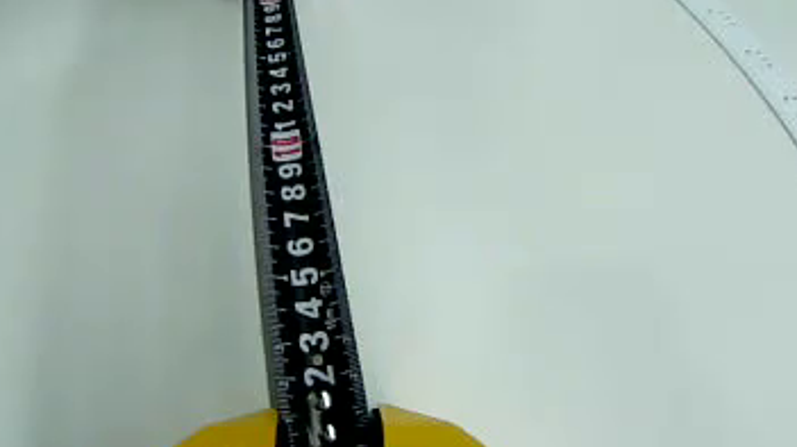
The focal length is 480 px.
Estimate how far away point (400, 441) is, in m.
0.09
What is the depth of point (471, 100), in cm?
19.5
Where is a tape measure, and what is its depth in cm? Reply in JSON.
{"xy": [314, 366], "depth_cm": 12.1}
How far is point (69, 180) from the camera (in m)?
0.18
